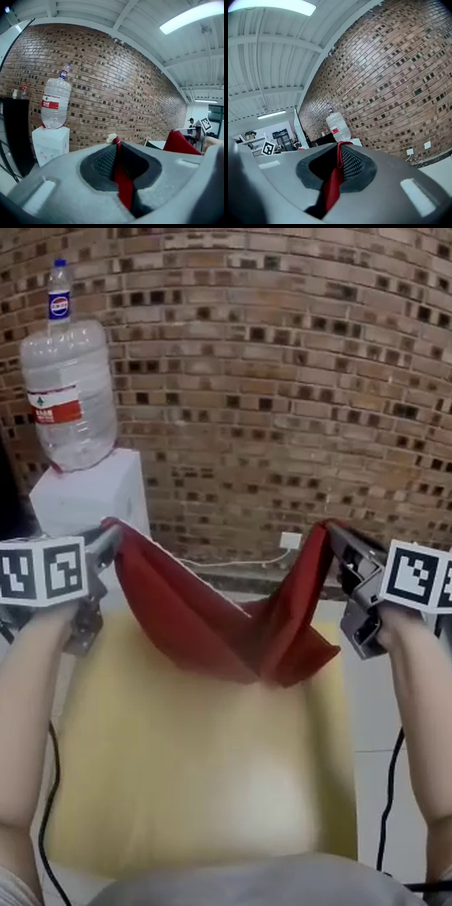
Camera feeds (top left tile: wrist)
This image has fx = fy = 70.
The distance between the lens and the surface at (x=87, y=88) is 82.6 cm.
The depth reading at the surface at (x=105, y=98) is 92.2 cm.
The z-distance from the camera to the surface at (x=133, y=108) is 111.0 cm.
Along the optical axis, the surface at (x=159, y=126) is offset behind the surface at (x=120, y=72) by 53.6 cm.
